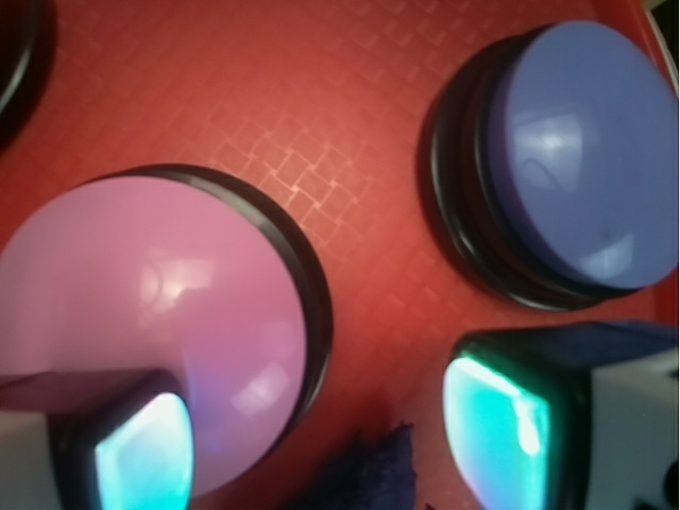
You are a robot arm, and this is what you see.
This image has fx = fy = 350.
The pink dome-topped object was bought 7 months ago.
Work out how far the spot at column 351, row 355 is from the camera's viewpoint.
Answer:
The depth is 10.8 centimetres.
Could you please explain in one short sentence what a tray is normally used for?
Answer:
A tray is normally used for holding or carrying items together.
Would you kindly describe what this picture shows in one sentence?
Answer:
The picture shows rounded, button-like objects with black rims, one pink and one blue-purple, on a red textured surface, with the gripper's glowing fingertips at the lower edge.
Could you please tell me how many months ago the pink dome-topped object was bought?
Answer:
It was bought 7 months ago.
What's the z-distance of the blue-purple dome button seen at column 579, row 159 from the camera?
Answer:
I'd say 8.1 centimetres.
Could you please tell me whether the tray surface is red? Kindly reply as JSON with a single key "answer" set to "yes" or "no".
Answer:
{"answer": "yes"}
